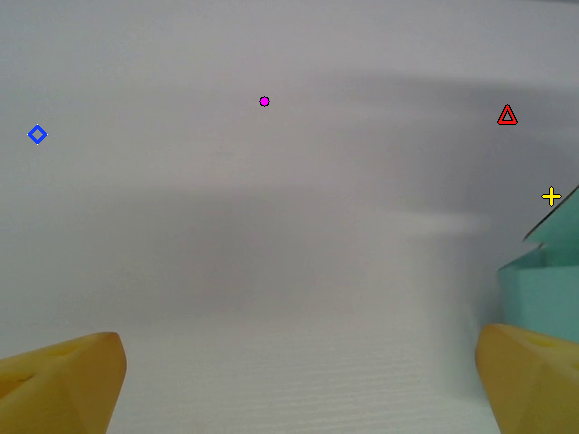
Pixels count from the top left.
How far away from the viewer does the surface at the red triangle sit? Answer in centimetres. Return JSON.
{"answer_cm": 39.3}
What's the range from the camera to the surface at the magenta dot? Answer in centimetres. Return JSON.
{"answer_cm": 33.6}
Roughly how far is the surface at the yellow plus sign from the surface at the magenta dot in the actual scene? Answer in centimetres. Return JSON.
{"answer_cm": 30.0}
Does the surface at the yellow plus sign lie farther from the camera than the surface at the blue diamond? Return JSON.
{"answer": true}
